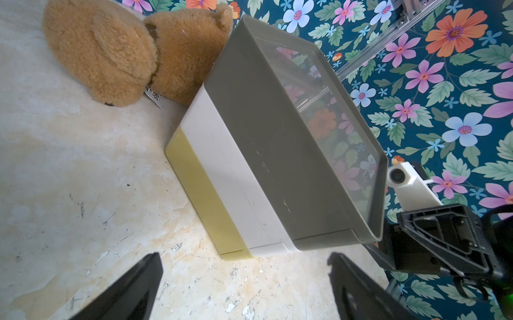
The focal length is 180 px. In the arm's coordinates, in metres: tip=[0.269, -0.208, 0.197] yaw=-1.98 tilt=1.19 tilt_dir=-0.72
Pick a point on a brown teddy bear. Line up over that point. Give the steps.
Brown teddy bear: at (121, 54)
Where the gripper would land: (155, 281)
Gap right in the picture ≈ -0.118 m
Gap up in the picture ≈ 0.192 m
Picture right, in the arm's axes = (cos(yaw), sin(yaw)) = (cos(-1.98), sin(-1.98)) = (-0.398, -0.917)
Picture up, in the arm's axes = (-sin(yaw), cos(yaw)) = (0.917, -0.398)
Move = gap right · picture right + gap up · picture up = -0.118 · (-0.398, -0.917) + 0.192 · (0.917, -0.398) = (0.223, 0.032) m
Target = tip + move = (0.269, -0.208) + (0.223, 0.032) = (0.492, -0.176) m
Distance to move = √(0.223² + 0.032²) = 0.225 m
Lined up to begin with (within 0.02 m)? 0.225 ≥ 0.02, so no
